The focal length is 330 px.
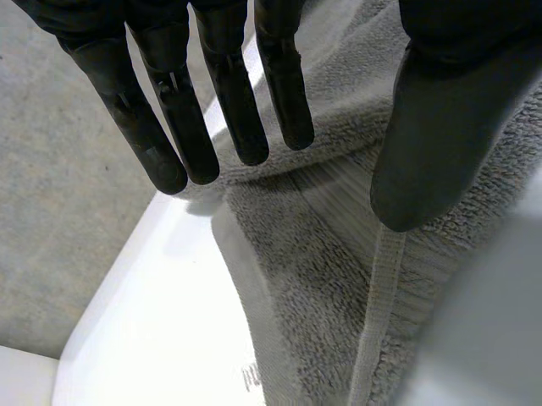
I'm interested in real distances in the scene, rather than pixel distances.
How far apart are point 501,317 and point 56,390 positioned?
632 millimetres

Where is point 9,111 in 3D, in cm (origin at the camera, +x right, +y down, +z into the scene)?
(-42.9, -15.5, 54.0)

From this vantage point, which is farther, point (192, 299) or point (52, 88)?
point (52, 88)

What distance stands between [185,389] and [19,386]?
1.496ft

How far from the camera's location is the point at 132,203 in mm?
648

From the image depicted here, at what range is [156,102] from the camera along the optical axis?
63.6 centimetres

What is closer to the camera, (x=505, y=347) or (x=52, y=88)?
(x=505, y=347)

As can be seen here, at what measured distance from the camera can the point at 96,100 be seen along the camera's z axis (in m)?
0.595

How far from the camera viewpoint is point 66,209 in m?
0.597

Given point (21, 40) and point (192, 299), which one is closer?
point (192, 299)

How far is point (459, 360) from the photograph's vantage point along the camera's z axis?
112mm

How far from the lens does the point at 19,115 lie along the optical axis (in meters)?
0.546

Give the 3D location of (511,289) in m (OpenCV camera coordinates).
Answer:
(0.081, 0.028, 0.111)

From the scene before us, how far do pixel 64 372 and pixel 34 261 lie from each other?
0.657ft

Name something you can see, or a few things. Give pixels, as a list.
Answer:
- white tag [251, 376]
- flat ribbed band [334, 199]
- stitched hem [373, 321]

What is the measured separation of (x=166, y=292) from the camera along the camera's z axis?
1.139 ft

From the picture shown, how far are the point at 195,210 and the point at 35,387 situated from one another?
0.411m

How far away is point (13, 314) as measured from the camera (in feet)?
1.912
